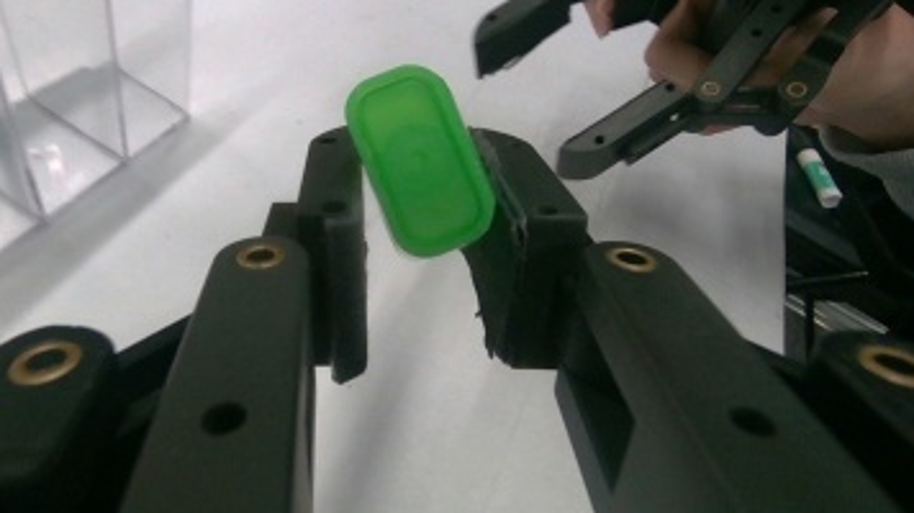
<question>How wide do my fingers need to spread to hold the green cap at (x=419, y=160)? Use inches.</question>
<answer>0.7in</answer>
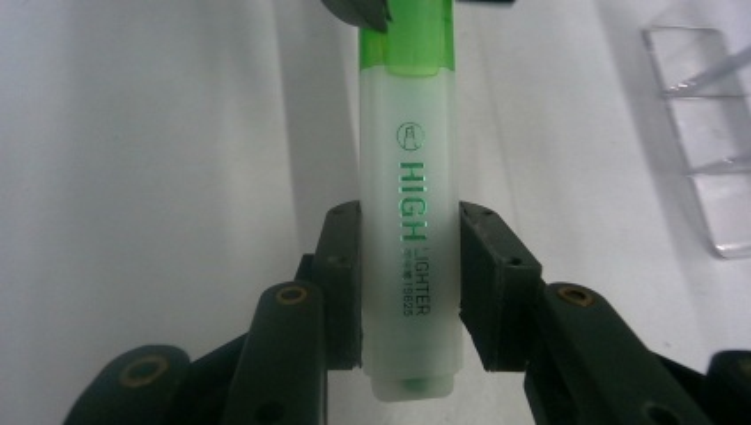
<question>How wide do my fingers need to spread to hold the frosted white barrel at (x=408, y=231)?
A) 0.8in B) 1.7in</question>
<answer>A</answer>
